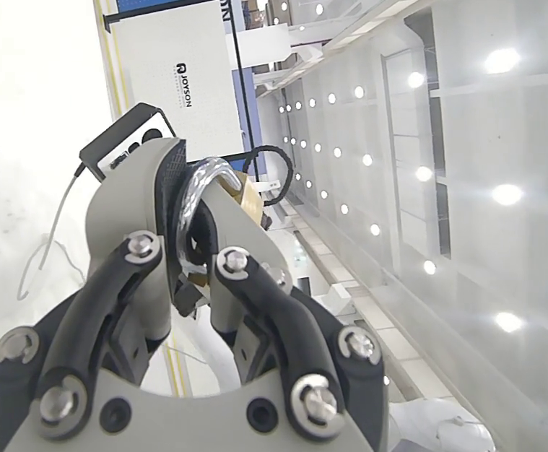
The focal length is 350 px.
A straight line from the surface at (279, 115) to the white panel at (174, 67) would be 827.2cm long.
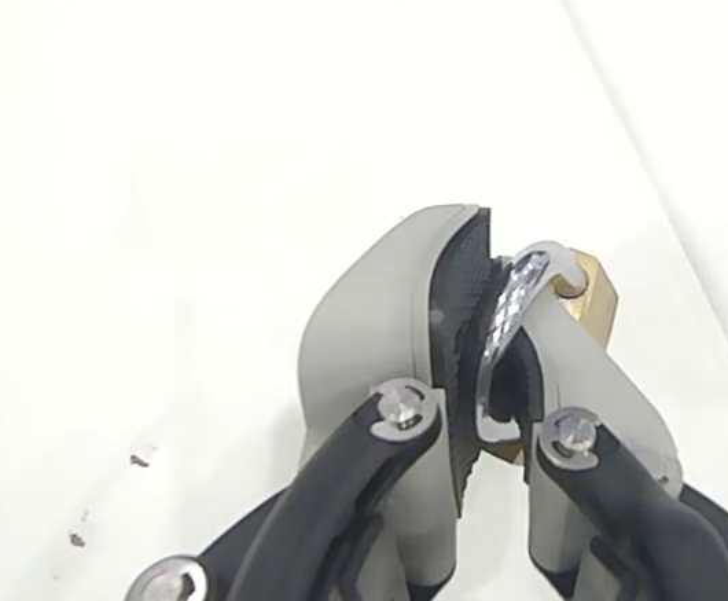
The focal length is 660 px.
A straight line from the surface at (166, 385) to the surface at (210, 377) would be 1.2cm long.
